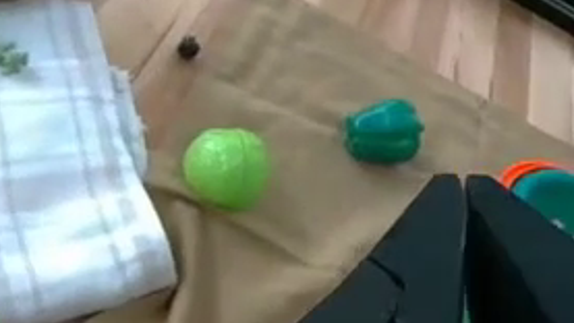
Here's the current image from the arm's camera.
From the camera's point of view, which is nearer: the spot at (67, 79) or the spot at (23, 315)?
the spot at (23, 315)
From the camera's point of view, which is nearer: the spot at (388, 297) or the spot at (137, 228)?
the spot at (388, 297)
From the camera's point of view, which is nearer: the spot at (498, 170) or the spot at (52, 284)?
the spot at (52, 284)
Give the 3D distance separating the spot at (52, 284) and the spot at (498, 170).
0.347 m
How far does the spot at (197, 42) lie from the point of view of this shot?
0.493 m
